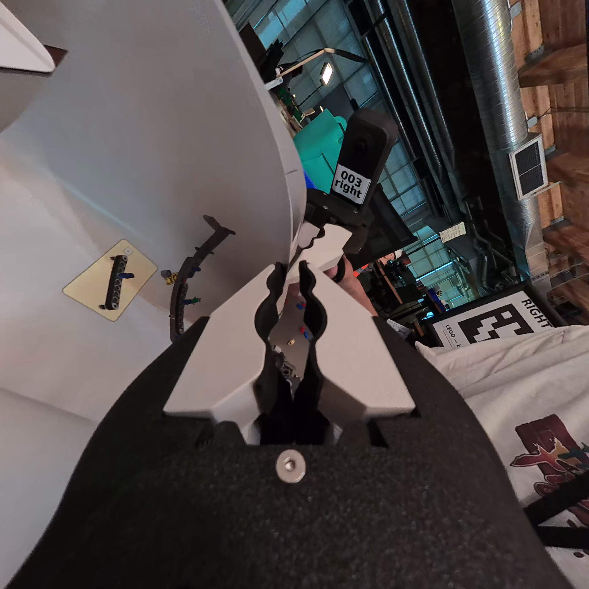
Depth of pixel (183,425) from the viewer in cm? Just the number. 6.1
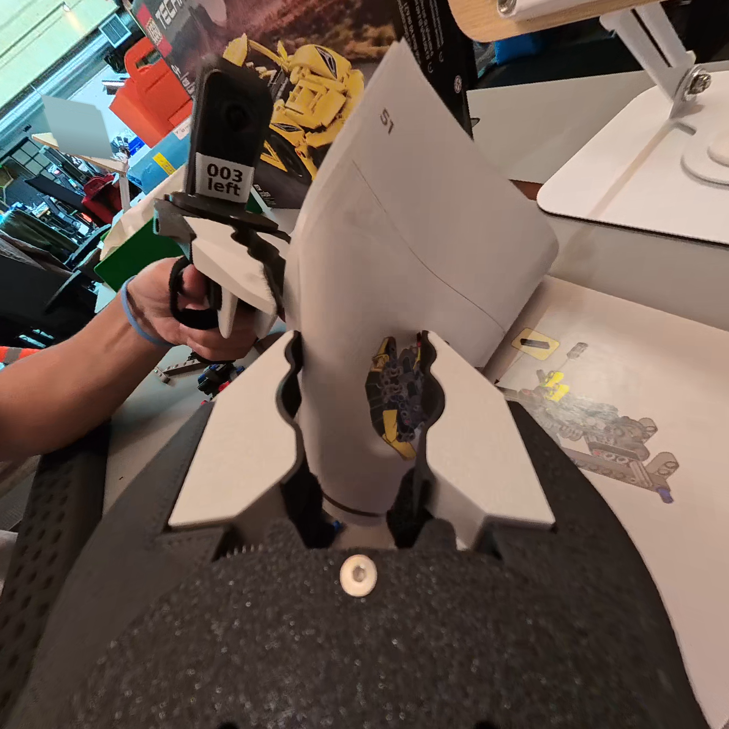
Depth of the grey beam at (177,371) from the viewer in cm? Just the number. 39.0
